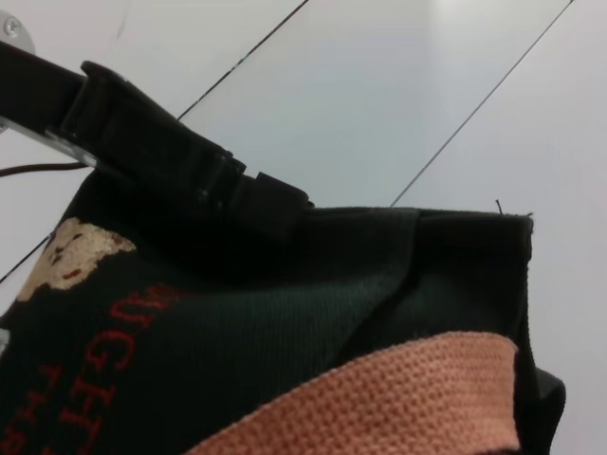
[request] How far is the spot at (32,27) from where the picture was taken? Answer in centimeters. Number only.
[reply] 69.3
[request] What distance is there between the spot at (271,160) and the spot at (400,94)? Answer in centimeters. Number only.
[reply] 19.2
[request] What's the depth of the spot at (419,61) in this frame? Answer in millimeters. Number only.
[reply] 787
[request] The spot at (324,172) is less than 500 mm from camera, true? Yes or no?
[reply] No.
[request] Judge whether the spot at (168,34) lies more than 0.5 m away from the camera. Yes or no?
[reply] Yes.
